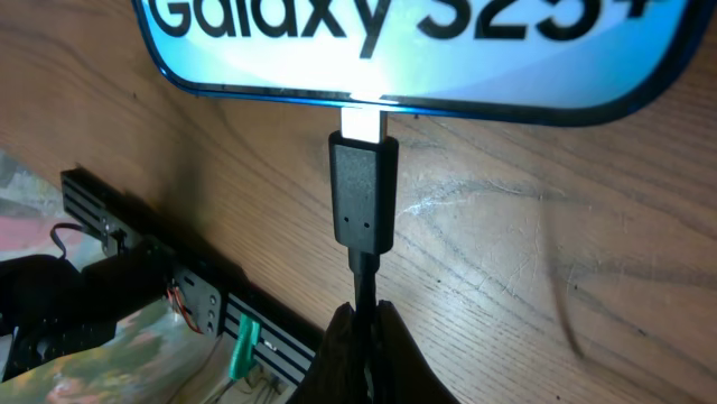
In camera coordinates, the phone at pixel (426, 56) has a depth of 5.4 centimetres.
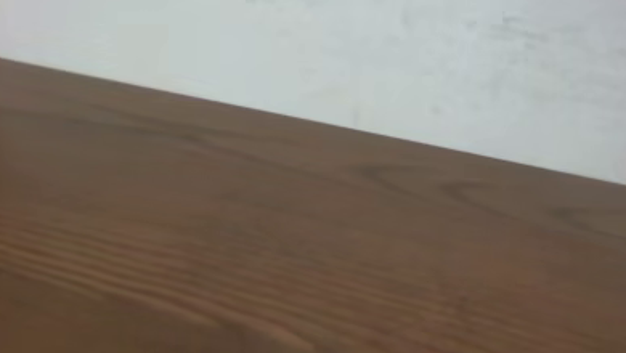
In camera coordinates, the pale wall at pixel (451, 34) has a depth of 55.5 centimetres.
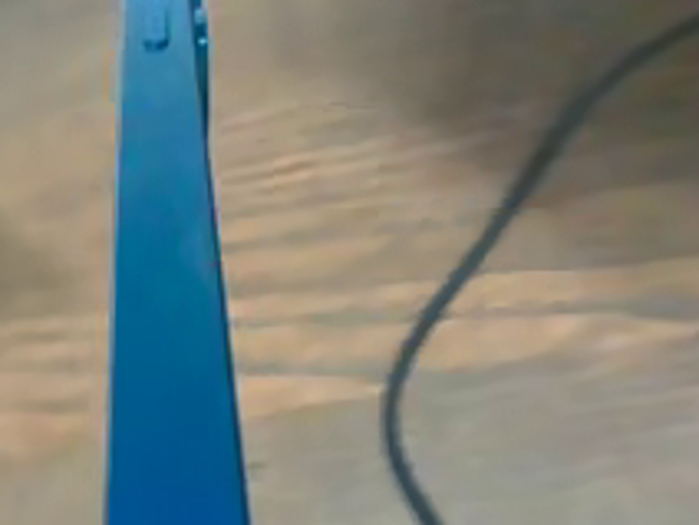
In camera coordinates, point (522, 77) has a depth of 39.0 centimetres.
